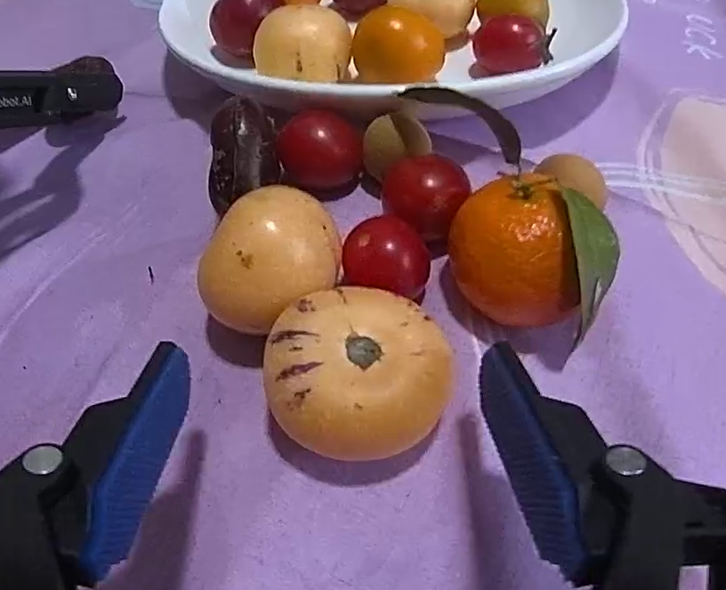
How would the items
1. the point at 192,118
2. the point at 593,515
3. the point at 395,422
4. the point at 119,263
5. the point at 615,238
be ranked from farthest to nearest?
the point at 192,118 → the point at 119,263 → the point at 615,238 → the point at 395,422 → the point at 593,515

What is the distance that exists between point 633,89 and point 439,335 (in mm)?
194

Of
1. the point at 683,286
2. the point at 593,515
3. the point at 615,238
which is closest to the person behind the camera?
the point at 593,515

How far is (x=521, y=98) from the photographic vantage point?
20.4 centimetres

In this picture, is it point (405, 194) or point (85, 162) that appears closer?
point (405, 194)

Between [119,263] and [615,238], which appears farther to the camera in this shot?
[119,263]

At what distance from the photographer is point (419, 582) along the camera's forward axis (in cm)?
12.3

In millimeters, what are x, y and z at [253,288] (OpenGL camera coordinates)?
(-29, 1, -143)

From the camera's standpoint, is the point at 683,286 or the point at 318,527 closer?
the point at 318,527

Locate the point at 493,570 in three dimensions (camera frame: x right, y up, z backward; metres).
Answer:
(0.033, -0.070, -0.122)

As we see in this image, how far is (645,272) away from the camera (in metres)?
0.173

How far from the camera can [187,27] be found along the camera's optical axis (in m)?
0.254

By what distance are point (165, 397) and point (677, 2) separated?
0.412 meters

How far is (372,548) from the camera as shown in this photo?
0.129 m

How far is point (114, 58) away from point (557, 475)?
33.4 centimetres

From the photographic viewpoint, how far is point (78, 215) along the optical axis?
0.208 metres

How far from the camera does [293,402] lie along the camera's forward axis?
0.405ft

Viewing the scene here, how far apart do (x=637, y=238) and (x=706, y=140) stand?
0.084m

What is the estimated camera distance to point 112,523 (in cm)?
7.0

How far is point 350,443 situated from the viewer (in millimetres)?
124

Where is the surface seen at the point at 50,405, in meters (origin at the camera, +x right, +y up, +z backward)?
(-0.099, -0.039, -0.154)

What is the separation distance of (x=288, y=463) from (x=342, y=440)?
0.090 ft

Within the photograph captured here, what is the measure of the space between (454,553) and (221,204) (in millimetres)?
136
